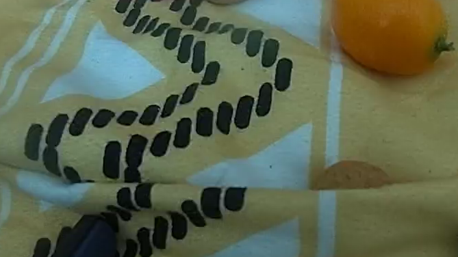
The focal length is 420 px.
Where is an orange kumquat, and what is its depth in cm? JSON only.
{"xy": [389, 18], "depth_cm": 11.3}
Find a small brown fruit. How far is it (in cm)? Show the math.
Pixel: (350, 177)
Edge pixels: (319, 175), (387, 173)
Size in the image = sqrt((387 - 319)**2 + (175 - 173)**2) = 68 px
Real size ~ 1.7 cm
Depth = focal length * real size / size in the image = 420 * 1.7 / 68 = 10.5 cm
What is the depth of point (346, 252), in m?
0.090
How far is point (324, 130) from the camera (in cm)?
10.9
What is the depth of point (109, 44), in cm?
12.8
